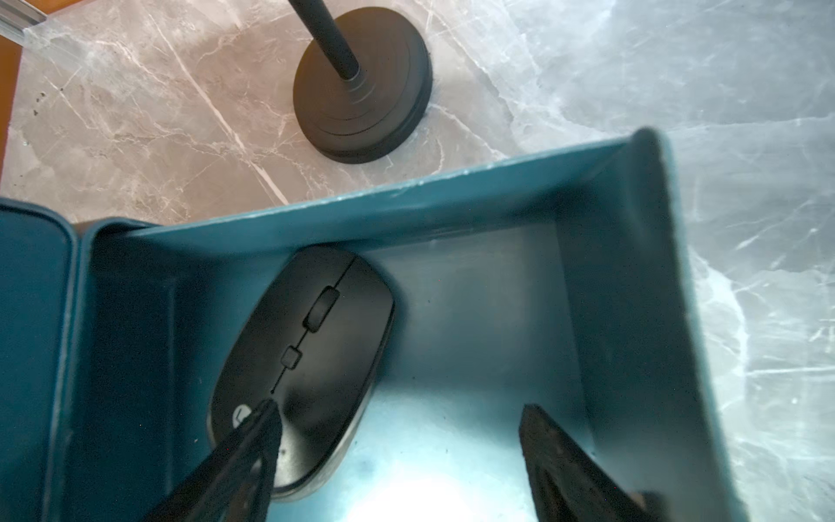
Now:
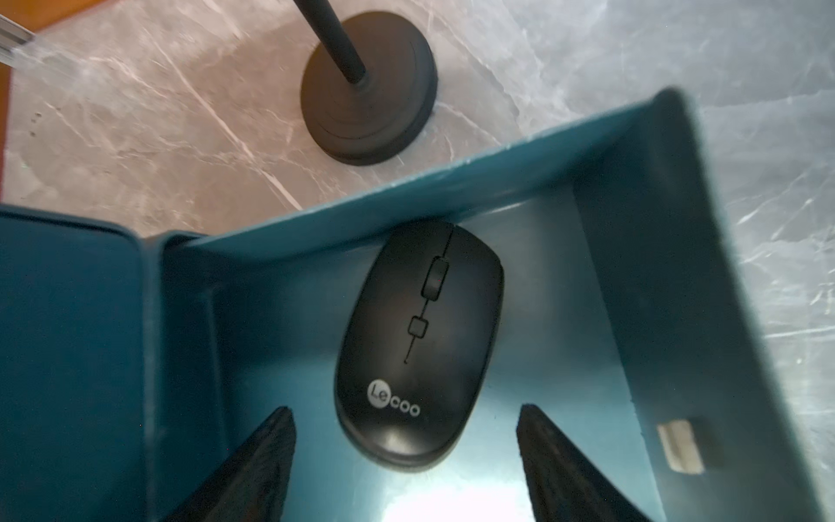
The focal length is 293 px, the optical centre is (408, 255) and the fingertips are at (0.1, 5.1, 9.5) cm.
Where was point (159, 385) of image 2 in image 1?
[69, 382]
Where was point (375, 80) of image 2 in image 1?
[367, 77]
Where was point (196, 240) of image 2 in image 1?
[140, 230]
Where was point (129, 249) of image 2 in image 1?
[59, 236]
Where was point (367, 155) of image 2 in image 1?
[356, 153]
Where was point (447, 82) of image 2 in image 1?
[442, 84]
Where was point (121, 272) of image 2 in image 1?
[46, 259]
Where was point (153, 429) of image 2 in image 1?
[57, 430]
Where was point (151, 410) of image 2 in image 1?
[59, 411]
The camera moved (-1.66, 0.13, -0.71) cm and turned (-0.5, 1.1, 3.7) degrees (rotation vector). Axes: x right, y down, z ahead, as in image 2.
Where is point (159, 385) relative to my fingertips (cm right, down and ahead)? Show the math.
Match in image 1: (69, 382)
Lens distortion: small
With the camera's turn undone = (69, 382) rotated by (0.5, -1.1, -3.7) degrees = (66, 404)
Shift in x = 66 − 159 = -93 px
Pixels from centre = 66 − 408 = -342 px
Depth = (focal length × move right − pixels from centre × move ahead) / shift = (293 × (-1.66) − (-342) × (-0.71)) / (-93) = (-486.38 − 242.82) / (-93) = -729.2 / (-93) = 7.8 cm
Right of the camera ≈ -6.7 cm
Down from the camera ≈ 3.3 cm
From the fingertips = (right, down, depth) − fingertips = (-6.7, 3.3, 7.8) − (0.1, 5.1, 9.5) = (-6.8, -1.8, -1.7) cm
Between the fingers? no
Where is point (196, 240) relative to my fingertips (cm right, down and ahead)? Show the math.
Match in image 1: (140, 230)
Lens distortion: small
With the camera's turn undone = (140, 230) rotated by (0.5, -1.1, -3.7) degrees = (128, 245)
Shift in x = 128 − 196 = -68 px
Pixels from centre = 128 − 408 = -280 px
Depth = (focal length × move right − pixels from centre × move ahead) / shift = (293 × (-1.66) − (-280) × (-0.71)) / (-68) = (-486.38 − 198.8) / (-68) = -685.18 / (-68) = 10.1 cm
Right of the camera = (x − centre x) × depth / focal length = (196 − 408) × 10.1 / 293 = -7.3 cm
Down from the camera = (y − centre y) × depth / focal length = (240 − 255) × 10.1 / 293 = -0.5 cm
From the fingertips = (right, down, depth) − fingertips = (-7.3, -0.5, 10.1) − (0.1, 5.1, 9.5) = (-7.4, -5.6, 0.6) cm
Between the fingers? no
